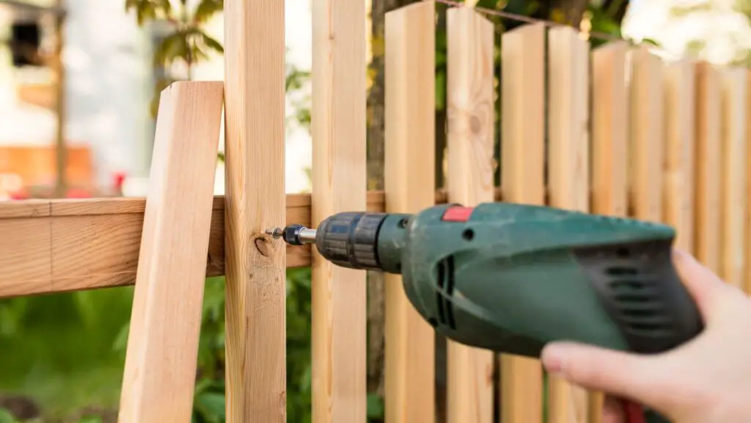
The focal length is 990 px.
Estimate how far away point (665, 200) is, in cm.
129.2
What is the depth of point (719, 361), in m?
0.568
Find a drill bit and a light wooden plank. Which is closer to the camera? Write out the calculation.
Drill bit: at (292, 234), depth ≈ 77.3 cm
Light wooden plank: at (470, 184), depth ≈ 95.4 cm
Comparison: 77.3 < 95.4
Closer: drill bit
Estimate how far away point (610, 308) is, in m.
0.598
